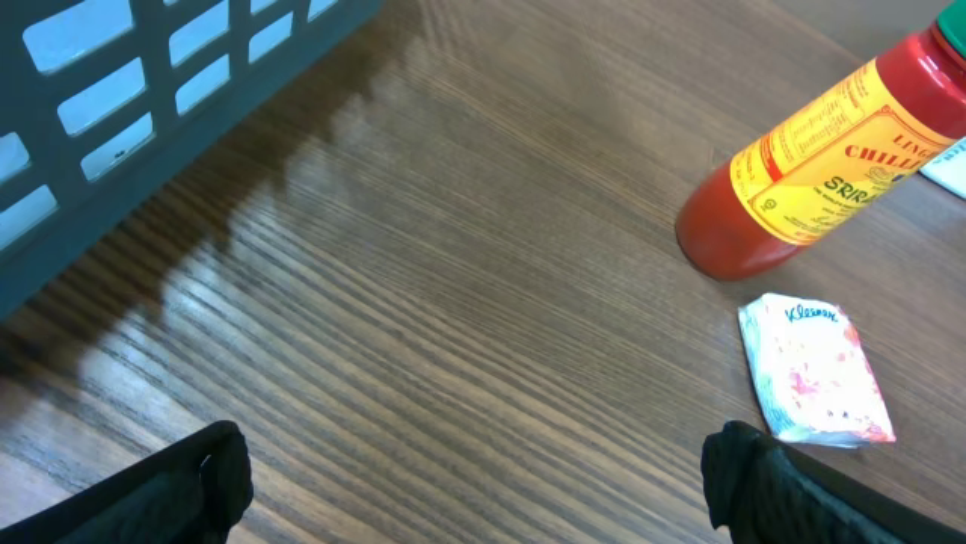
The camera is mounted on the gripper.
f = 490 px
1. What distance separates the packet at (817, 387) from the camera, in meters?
0.236
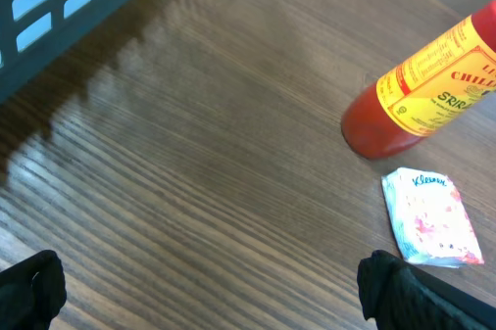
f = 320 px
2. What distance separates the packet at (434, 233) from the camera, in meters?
0.234
